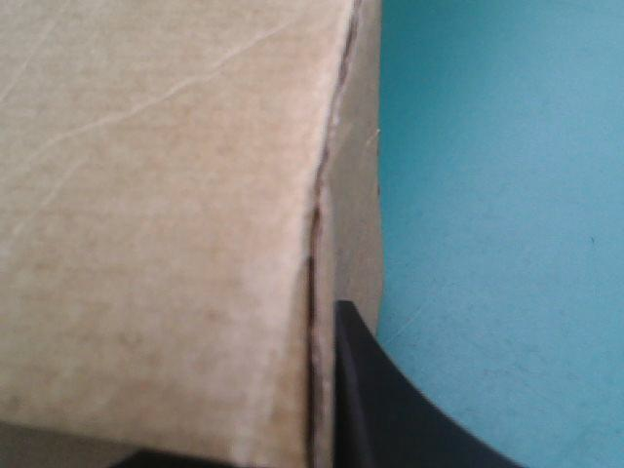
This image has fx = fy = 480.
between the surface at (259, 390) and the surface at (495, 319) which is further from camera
The surface at (495, 319).
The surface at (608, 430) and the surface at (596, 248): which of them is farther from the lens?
The surface at (596, 248).
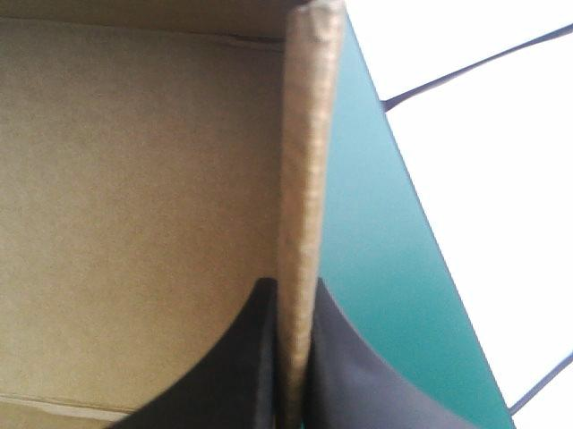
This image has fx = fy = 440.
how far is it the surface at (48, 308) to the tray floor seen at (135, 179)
68 mm.
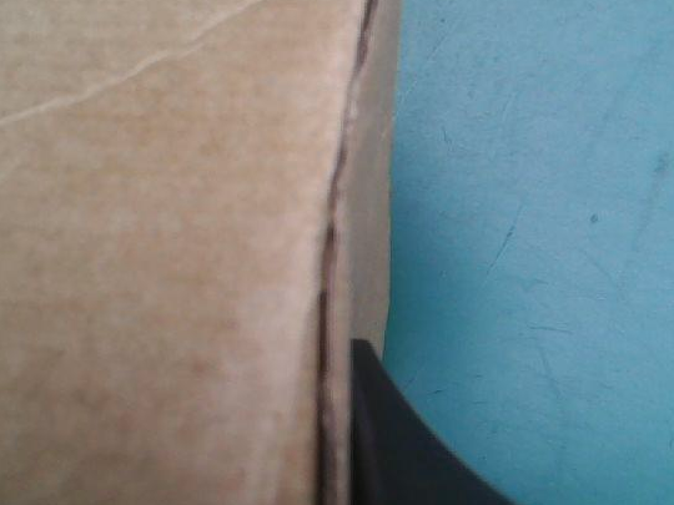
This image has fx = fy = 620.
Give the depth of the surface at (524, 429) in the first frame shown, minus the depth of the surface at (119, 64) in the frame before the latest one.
48 mm.
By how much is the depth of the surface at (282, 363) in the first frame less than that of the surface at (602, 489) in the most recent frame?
222 mm.
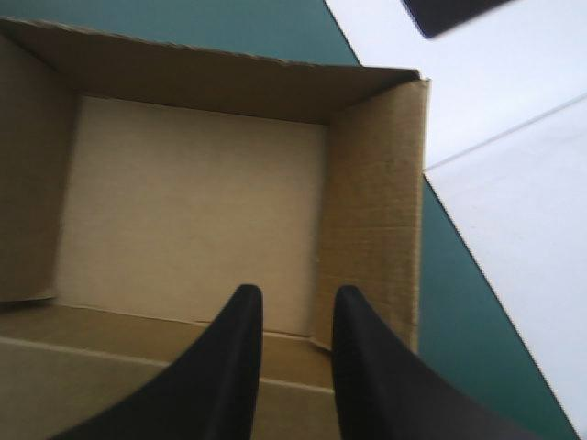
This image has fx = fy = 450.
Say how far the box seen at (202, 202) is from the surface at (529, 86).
296 mm.
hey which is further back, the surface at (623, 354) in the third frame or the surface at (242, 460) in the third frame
The surface at (623, 354) in the third frame.
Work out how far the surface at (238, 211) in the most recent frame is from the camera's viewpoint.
342 mm.
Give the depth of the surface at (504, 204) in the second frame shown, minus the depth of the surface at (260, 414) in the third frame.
222 mm.
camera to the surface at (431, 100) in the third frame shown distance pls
291 mm.
